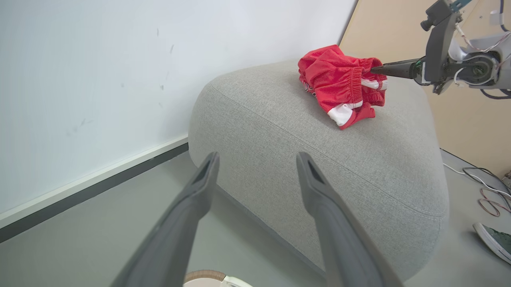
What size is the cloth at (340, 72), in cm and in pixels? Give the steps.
Real size ≈ 16.5 cm
Edge pixels: (319, 48), (374, 110)
Size in pixels = √((374 - 319)² + (110 - 48)²) = 83 px
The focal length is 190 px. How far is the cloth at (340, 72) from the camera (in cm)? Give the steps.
Depth = focal length × real size / size in pixels = 190 × 16.5 / 83 = 37.8 cm
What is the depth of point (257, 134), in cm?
36.3
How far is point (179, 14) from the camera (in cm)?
41.5
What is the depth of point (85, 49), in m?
0.319
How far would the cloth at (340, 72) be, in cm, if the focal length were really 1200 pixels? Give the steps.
Depth = focal length × real size / size in pixels = 1200 × 16.5 / 83 = 238.6 cm
